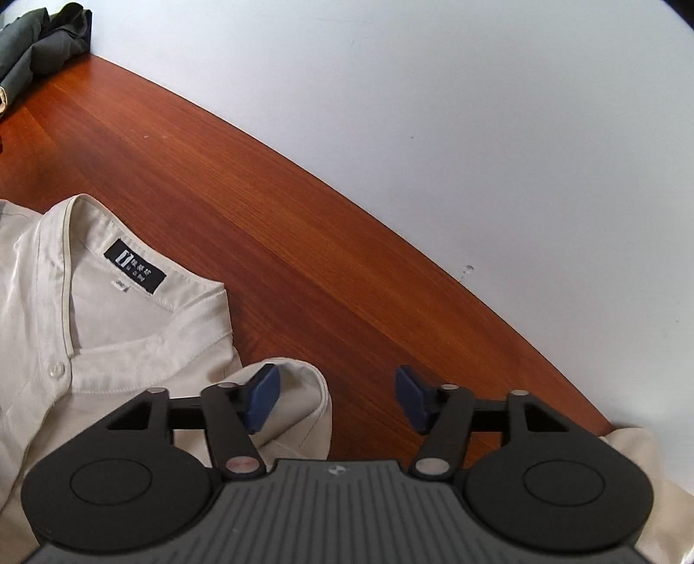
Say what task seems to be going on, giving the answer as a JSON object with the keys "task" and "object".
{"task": "handling a garment, perhaps to fold or arrange it", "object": "beige shirt"}
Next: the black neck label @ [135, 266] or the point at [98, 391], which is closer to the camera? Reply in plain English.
I'd say the point at [98, 391].
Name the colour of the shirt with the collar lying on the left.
The shirt is a pale beige or cream colour.
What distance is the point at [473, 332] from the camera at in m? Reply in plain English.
That's 0.279 m.
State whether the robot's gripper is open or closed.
The gripper is open, with a gap between its two fingers.
